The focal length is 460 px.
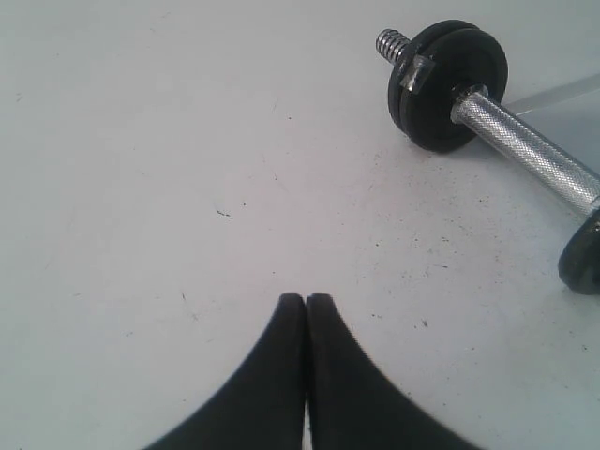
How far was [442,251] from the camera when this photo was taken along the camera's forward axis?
0.295 meters

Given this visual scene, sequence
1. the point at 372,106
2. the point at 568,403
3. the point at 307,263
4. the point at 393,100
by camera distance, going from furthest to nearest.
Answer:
1. the point at 372,106
2. the point at 393,100
3. the point at 307,263
4. the point at 568,403

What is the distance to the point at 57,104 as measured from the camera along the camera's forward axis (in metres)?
0.410

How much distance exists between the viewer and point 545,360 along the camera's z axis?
0.245m

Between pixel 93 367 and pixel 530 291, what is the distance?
0.246 m

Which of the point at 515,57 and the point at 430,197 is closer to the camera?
the point at 430,197

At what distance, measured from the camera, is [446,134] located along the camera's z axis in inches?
13.90

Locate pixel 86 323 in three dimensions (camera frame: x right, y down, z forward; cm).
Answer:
(-11.5, 6.5, 25.2)

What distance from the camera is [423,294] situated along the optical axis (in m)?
0.271

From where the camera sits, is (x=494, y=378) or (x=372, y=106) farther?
(x=372, y=106)

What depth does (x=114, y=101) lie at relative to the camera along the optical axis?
0.415 meters

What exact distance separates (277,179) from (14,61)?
1.053ft

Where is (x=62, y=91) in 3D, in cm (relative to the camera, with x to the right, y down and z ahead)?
(-21.5, -10.3, 42.6)

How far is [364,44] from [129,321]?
378 millimetres

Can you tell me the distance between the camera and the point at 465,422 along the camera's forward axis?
0.727 ft

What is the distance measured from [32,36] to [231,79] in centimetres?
24.1

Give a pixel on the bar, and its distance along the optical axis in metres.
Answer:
(525, 150), 0.296 metres

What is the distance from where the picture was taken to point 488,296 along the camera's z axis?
0.272 m
